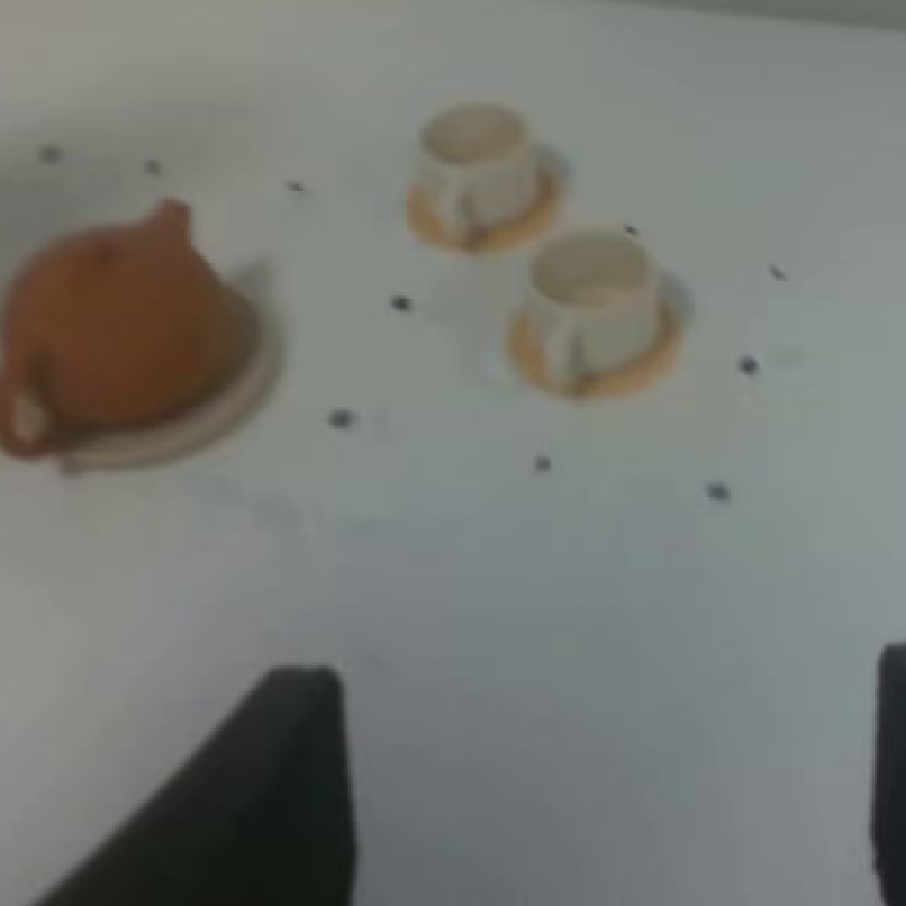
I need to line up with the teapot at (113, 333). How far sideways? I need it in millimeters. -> 169 millimeters to the left
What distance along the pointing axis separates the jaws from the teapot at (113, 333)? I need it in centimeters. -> 39.0 centimeters
